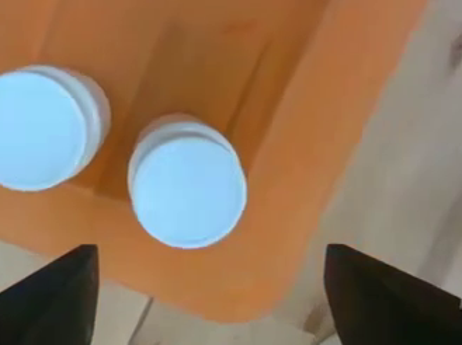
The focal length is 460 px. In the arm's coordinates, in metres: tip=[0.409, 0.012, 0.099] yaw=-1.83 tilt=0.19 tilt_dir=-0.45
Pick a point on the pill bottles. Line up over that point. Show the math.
Pill bottles: at (186, 190)
Where the gripper would land: (209, 231)
Error right in the image: about -0.008 m
Error up in the image: about 0.013 m
Image right, in the arm's axes = (cos(yaw), sin(yaw)) = (cos(-1.83), sin(-1.83)) = (-0.256, -0.967)
Image up, in the arm's axes = (-sin(yaw), cos(yaw)) = (0.967, -0.256)
Move = error right * image right + error up * image up = -0.008 * (-0.256, -0.967) + 0.013 * (0.967, -0.256) = (0.015, 0.004) m
Target = tip + move = (0.409, 0.012) + (0.015, 0.004) = (0.424, 0.016) m
Length of the move = sqrt(0.015^2 + 0.004^2) = 0.016 m
Lined up before moving (within 0.02 m)? 0.016 < 0.02, so yes
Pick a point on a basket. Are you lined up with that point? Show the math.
Basket: at (323, 108)
Where the gripper would land: (209, 231)
Error right in the image: about 0.060 m
Error up in the image: about 0.040 m
Image right, in the arm's axes = (cos(yaw), sin(yaw)) = (cos(-1.83), sin(-1.83)) = (-0.256, -0.967)
Image up, in the arm's axes = (-sin(yaw), cos(yaw)) = (0.967, -0.256)
Move = error right * image right + error up * image up = 0.060 * (-0.256, -0.967) + 0.040 * (0.967, -0.256) = (0.023, -0.068) m
Target = tip + move = (0.409, 0.012) + (0.023, -0.068) = (0.432, -0.056) m
Length of the move = sqrt(0.023^2 + (-0.068)^2) = 0.072 m
Lined up (within 0.02 m)? 0.072 >= 0.02, so no
